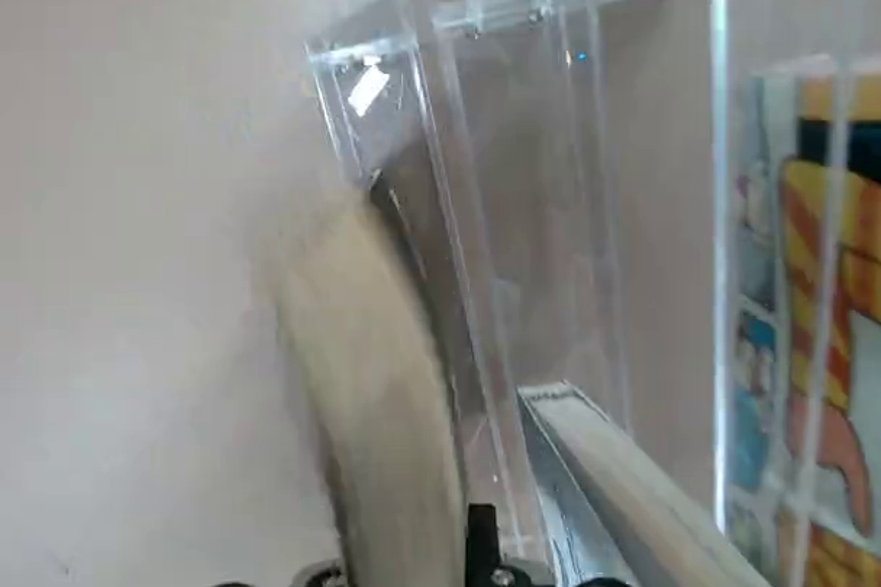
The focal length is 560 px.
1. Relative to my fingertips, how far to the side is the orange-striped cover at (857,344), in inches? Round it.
right 3 inches
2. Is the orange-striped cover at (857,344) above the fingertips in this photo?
yes
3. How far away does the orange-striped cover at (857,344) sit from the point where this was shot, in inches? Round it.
4 inches
